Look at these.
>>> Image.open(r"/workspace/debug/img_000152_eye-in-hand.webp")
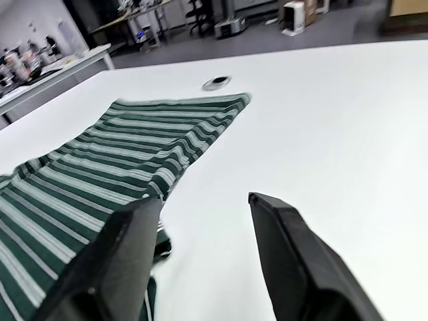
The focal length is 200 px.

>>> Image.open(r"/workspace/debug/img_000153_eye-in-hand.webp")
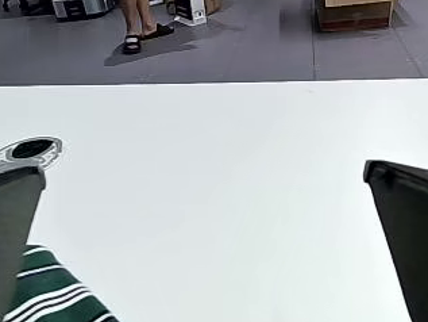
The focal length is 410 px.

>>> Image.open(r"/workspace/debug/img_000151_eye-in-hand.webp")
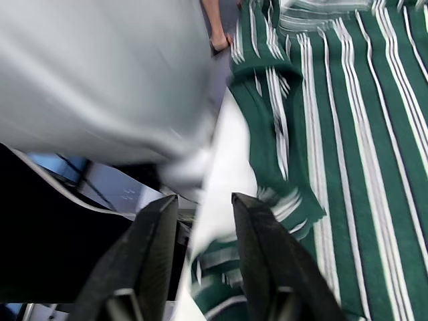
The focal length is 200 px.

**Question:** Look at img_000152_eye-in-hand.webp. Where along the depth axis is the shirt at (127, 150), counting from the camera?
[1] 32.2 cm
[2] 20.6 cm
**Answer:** 1

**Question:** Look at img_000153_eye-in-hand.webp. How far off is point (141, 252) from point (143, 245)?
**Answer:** 0.5 cm

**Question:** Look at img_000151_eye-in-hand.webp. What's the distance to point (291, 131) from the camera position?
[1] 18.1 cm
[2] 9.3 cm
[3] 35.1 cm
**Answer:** 1

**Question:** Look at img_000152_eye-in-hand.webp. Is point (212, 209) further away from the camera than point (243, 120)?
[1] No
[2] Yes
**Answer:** 1

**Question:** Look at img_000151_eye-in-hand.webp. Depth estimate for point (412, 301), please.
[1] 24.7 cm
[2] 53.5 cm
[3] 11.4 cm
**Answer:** 3

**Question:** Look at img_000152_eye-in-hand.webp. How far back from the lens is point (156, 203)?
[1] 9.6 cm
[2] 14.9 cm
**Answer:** 1

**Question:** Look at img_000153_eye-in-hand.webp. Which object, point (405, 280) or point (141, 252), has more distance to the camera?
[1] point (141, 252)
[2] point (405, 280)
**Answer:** 1

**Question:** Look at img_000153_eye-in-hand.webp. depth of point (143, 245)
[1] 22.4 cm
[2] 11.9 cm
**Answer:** 1

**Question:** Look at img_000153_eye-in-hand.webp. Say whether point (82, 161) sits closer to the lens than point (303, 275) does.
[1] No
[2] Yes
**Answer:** 1

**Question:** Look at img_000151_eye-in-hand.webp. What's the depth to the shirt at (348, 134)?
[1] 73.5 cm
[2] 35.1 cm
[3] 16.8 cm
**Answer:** 3

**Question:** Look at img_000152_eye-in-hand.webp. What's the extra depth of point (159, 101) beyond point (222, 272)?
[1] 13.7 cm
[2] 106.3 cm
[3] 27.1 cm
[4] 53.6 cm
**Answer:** 3

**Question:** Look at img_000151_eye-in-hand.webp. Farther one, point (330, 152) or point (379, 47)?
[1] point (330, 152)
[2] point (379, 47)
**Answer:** 2

